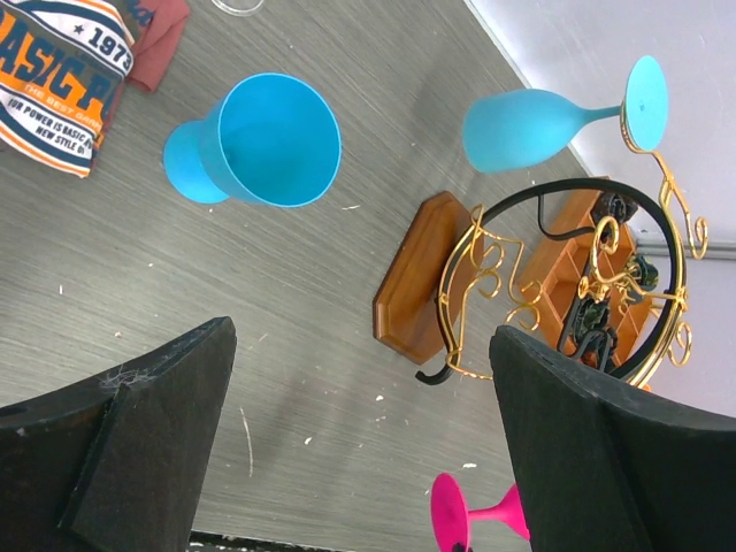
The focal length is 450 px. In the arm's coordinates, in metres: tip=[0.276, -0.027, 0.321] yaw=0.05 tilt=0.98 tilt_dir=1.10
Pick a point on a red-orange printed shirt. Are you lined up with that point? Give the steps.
Red-orange printed shirt: pixel (70, 52)
Where the gripper would land if it went straight down: (155, 273)
Offset right in the picture ~ -0.060 m
Offset up in the picture ~ 0.165 m
Picture right, in the arm's axes = (cos(yaw), sin(yaw)) = (cos(0.05), sin(0.05)) = (0.999, 0.050)
Picture up, in the arm's axes = (-sin(yaw), cos(yaw)) = (-0.050, 0.999)
Move = offset right * picture right + offset up * picture up = -0.060 * (0.999, 0.050) + 0.165 * (-0.050, 0.999) = (-0.068, 0.162) m
New position = tip + move = (0.276, -0.027) + (-0.068, 0.162) = (0.208, 0.135) m
Distance to move = sqrt((-0.068)**2 + 0.162**2) = 0.176 m
Lined up (within 0.02 m)? 0.176 >= 0.02, so no
